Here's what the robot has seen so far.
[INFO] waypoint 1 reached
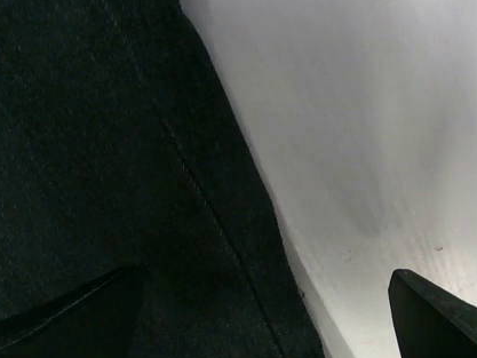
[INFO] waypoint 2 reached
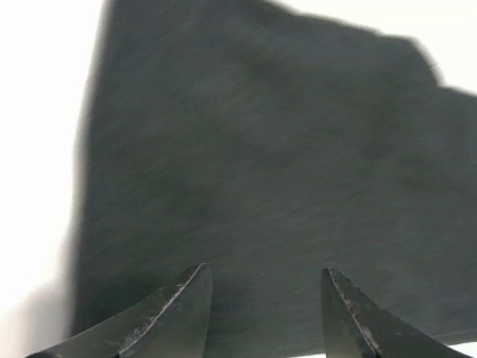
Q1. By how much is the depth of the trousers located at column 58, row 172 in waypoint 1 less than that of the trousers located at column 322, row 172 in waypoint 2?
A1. 10.7 centimeters

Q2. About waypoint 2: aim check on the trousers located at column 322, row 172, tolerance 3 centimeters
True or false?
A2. false

